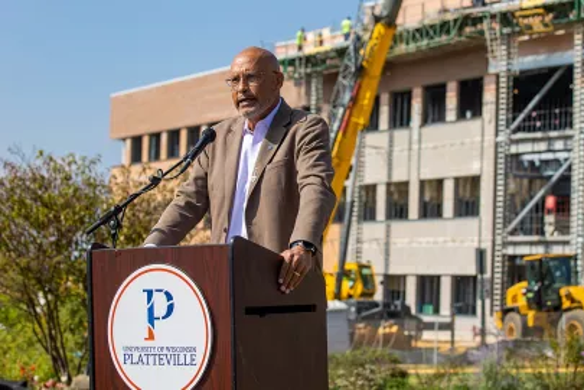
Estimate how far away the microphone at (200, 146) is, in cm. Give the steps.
Edges: (214, 129), (183, 160)
True span parallel to the image plane ≈ 19.5 cm
Span in the image = √((214 - 183)² + (160 - 129)²) = 44 px
Focal length ≈ 1220 px
Depth = focal length × true span / span in the image = 1220 × 19.5 / 44 = 540.7 cm
